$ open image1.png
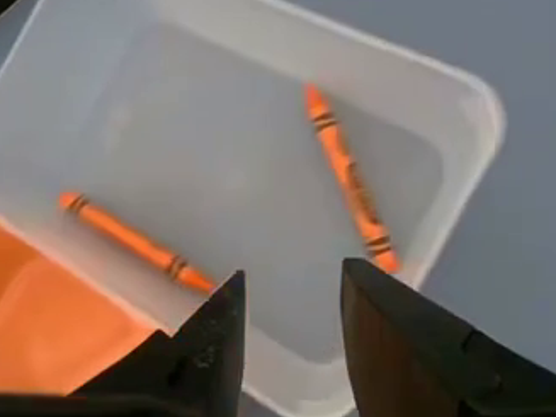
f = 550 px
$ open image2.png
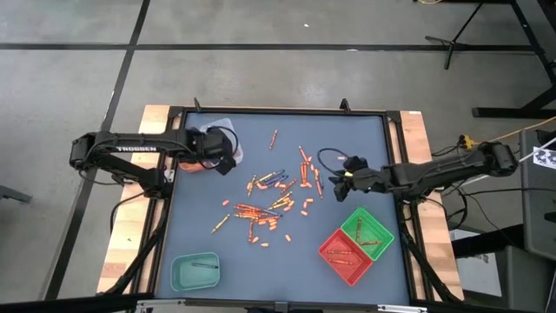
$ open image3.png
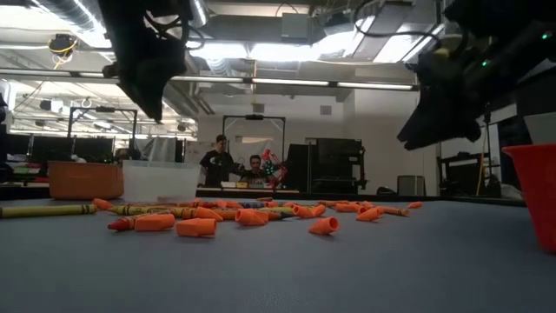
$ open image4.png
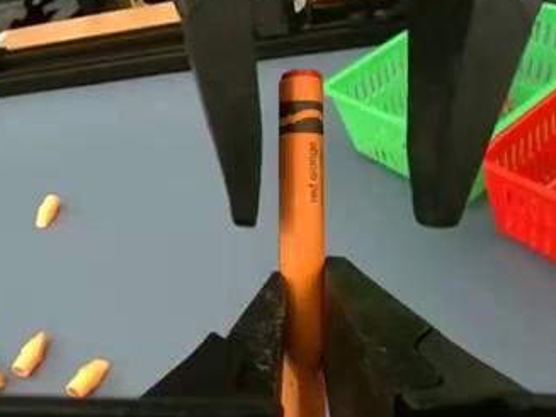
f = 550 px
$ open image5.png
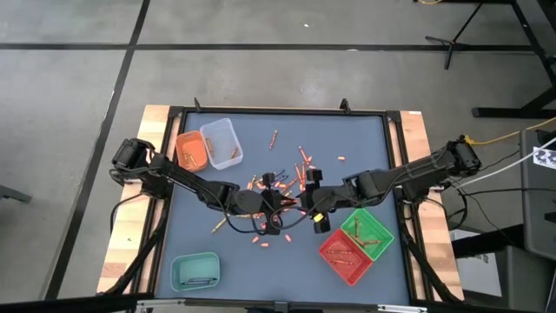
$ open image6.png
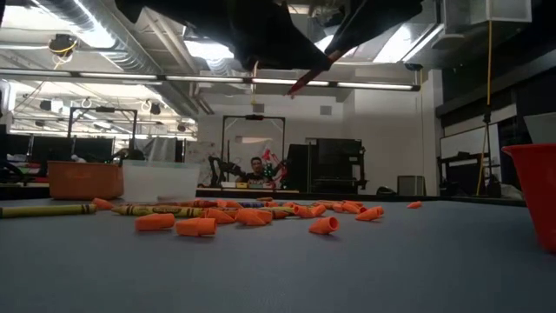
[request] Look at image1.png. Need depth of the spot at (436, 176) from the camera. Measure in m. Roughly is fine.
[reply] 0.25 m
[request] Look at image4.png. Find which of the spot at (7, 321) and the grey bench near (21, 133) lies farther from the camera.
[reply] the grey bench near (21, 133)
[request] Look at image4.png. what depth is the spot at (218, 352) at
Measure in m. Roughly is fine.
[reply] 0.07 m
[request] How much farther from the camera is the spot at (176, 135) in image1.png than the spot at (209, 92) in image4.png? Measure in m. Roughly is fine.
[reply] 0.18 m
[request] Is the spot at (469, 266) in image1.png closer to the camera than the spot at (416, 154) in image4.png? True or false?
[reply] false
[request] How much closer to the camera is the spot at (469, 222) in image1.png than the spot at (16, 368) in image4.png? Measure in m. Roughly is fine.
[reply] 0.05 m
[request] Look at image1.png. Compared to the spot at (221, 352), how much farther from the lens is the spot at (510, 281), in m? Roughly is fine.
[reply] 0.17 m
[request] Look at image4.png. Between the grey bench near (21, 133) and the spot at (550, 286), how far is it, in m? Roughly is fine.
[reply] 0.44 m
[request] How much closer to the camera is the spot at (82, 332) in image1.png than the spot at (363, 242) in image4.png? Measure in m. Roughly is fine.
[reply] 0.07 m
